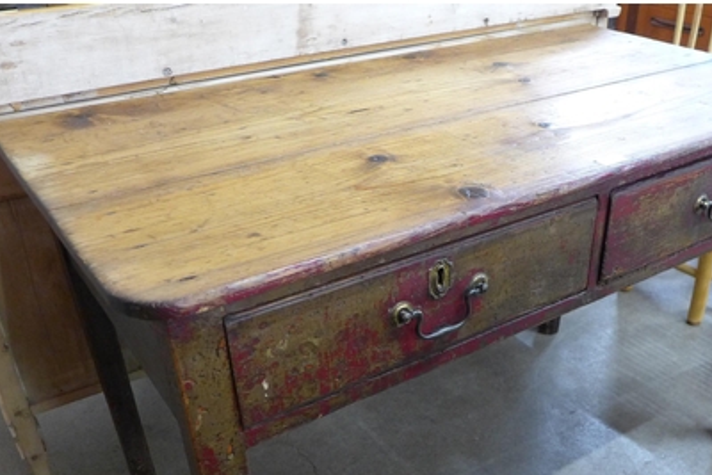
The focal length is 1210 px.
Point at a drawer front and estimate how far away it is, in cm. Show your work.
Position in the image: (369, 303)
Edges: (237, 378), (590, 239)
Size in the image = sqrt((590 - 237)**2 + (378 - 239)**2) = 379 px
Actual size ~ 54.0 cm
Depth = focal length * actual size / size in the image = 1210 * 54.0 / 379 = 172.4 cm
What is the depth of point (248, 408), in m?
1.67
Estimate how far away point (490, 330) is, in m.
1.88
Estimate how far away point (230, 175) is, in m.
1.83
